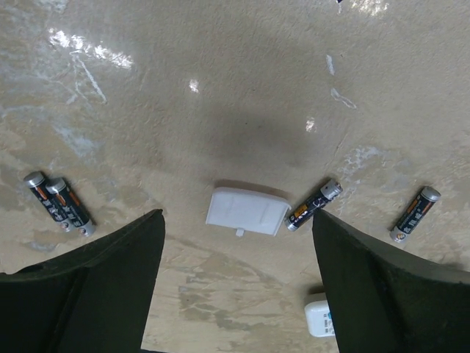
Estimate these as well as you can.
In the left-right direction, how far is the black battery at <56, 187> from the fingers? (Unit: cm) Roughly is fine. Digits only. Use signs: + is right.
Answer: -11
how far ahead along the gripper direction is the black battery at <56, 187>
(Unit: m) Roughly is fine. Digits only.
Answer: 0.02
